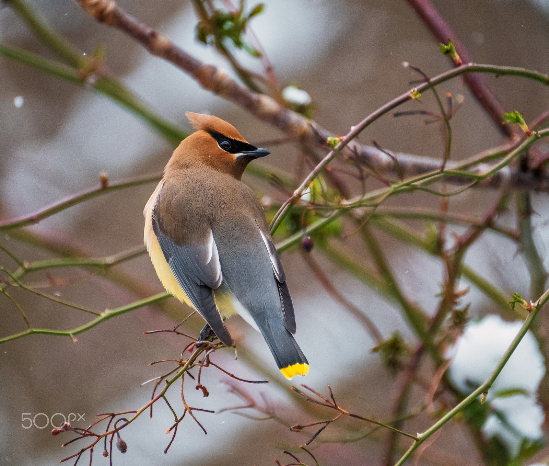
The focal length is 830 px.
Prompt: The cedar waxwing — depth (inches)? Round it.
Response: 17in

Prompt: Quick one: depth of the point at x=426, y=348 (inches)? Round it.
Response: 21in

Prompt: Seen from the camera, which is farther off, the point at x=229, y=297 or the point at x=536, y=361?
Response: the point at x=536, y=361

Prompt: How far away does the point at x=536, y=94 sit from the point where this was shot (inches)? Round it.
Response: 24in

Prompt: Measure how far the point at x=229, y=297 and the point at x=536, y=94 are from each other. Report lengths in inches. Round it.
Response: 13in

